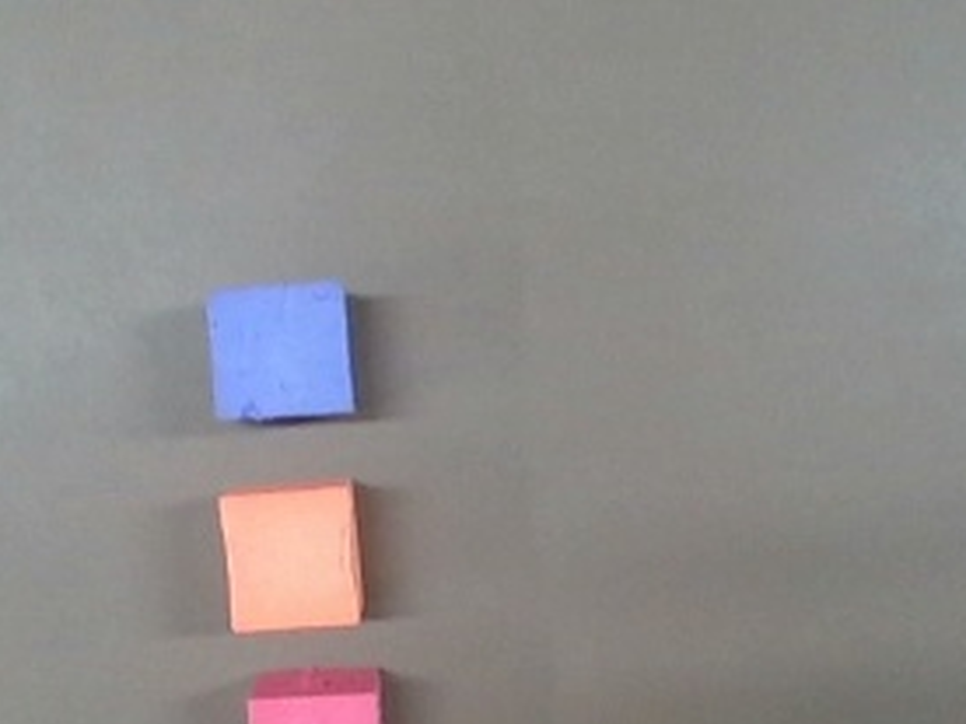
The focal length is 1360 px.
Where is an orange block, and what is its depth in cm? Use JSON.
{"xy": [288, 536], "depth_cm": 61.4}
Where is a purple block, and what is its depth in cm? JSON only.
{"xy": [278, 341], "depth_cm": 61.1}
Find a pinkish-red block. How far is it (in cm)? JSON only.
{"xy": [320, 718], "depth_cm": 62.5}
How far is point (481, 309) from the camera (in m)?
0.669
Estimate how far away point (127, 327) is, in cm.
66.4
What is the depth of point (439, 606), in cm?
68.2
